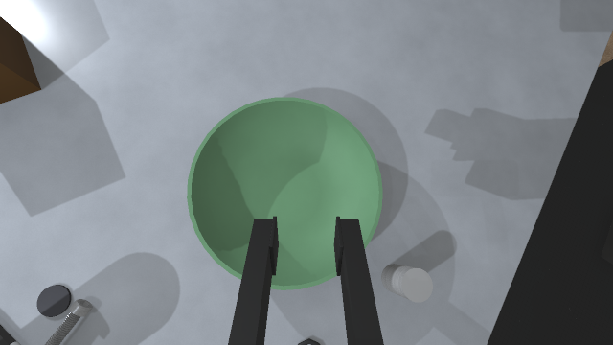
Query: Which is closer to your fingertips, the coin or the cylinder?
Result: That's the cylinder.
Query: How far are the fingers' ends from pixel (57, 94)? Roughly is fine.
Result: Approximately 0.27 m.
Query: How far ahead, along the approach direction, is the bowl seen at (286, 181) from the gripper fingers? Roughly is fine.
Result: 0.12 m ahead.
Query: Should the TCP slide left or right to align with the bowl?
Result: Easy: left.
Query: what's the side-to-side gap from the fingers to the bolt
Roughly is fine.
Result: Should be 0.17 m to the left.
Query: Relative to the gripper, is pixel (2, 112) on the left?
Result: yes
Query: What lateral correction lines the TCP up with pixel (510, 56)? Roughly is fine.
Result: 0.22 m to the right or so.
Query: What's the along-axis gap between the gripper tips and the bolt? Roughly is fine.
Result: Approx. 0.03 m.
